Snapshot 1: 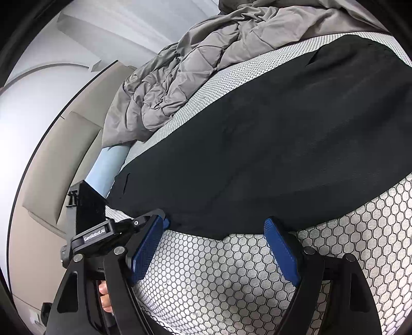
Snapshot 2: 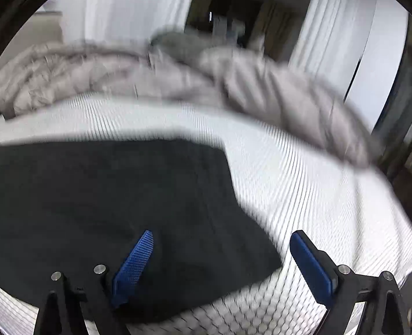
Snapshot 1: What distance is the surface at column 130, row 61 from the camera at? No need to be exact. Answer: Roughly 156 cm
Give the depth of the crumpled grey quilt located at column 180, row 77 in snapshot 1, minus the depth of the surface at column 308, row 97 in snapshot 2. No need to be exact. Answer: 14 cm
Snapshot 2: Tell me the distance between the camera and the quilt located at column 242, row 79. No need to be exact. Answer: Roughly 53 cm
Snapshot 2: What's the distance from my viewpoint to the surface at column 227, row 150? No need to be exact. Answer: Roughly 40 cm
